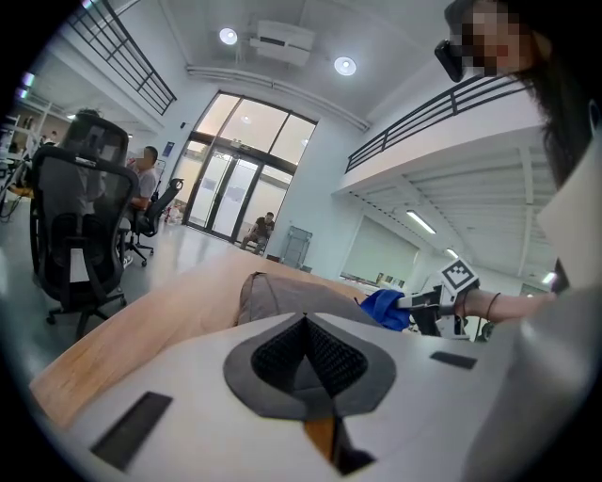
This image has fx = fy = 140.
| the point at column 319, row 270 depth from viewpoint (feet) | 14 |
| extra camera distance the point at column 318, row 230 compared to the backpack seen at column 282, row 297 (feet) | 12 |
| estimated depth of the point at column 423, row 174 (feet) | 6 |
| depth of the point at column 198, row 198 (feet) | 12 |
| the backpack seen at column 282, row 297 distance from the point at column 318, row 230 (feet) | 13 |
